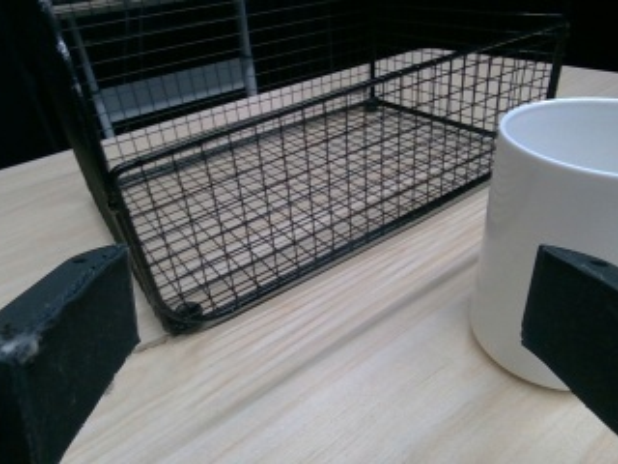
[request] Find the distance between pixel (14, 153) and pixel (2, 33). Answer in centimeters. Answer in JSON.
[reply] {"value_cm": 46.9}
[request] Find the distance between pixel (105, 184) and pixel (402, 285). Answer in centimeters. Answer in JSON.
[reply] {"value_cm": 15.9}
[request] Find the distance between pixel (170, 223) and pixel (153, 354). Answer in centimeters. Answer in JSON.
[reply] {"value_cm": 12.0}
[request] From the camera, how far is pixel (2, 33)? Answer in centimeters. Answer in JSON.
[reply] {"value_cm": 142.5}
